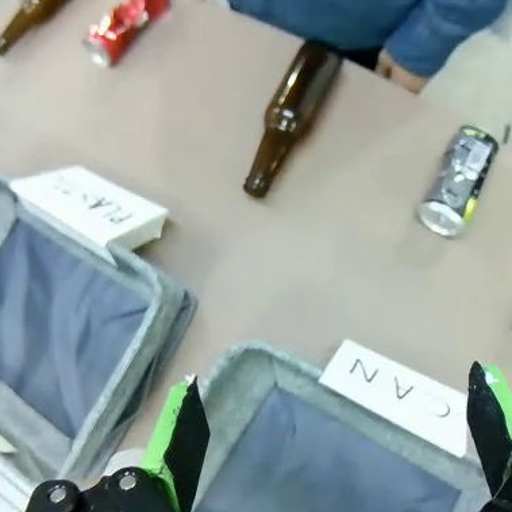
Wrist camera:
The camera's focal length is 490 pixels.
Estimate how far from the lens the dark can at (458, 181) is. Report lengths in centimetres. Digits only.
47.5
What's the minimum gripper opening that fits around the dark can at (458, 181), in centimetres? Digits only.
4.8
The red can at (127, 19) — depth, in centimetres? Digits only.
52.9
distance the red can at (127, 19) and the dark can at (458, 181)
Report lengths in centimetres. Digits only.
44.2
